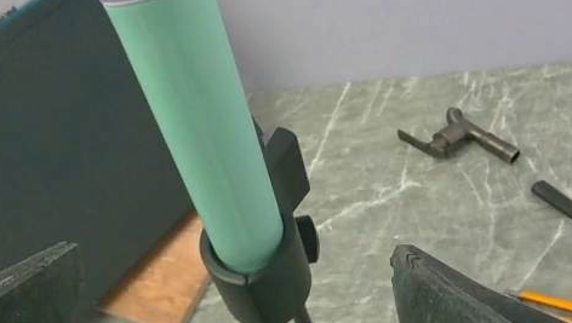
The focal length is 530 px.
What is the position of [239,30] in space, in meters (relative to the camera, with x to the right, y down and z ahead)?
(-0.067, -0.182, 0.743)

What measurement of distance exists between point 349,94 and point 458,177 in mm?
209

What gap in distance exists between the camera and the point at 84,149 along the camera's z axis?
562 millimetres

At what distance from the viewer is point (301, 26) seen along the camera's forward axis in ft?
2.39

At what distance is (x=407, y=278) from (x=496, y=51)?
0.66 m

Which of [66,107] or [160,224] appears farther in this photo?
[160,224]

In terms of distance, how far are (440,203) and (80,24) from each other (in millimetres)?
444

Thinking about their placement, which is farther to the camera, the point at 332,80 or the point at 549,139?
the point at 332,80

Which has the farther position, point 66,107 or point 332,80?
point 332,80

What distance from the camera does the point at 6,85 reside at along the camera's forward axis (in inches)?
20.18

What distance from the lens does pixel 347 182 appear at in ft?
2.16

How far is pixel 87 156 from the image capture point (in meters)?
0.56

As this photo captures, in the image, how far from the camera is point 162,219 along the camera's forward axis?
62.3 centimetres

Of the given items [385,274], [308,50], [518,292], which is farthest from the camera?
[308,50]

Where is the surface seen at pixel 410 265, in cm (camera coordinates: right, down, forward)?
(3.1, 2.6, 13.2)

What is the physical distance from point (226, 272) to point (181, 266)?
1.364ft

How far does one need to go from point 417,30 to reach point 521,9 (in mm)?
125

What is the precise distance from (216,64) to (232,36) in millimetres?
602

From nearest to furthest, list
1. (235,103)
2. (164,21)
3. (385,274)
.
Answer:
(164,21), (235,103), (385,274)

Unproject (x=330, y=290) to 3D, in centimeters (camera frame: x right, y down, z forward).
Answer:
(4.7, 14.0, 56.6)

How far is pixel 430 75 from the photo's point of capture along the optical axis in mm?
756

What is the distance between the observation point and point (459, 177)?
63.0 centimetres

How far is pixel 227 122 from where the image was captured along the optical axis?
0.18m
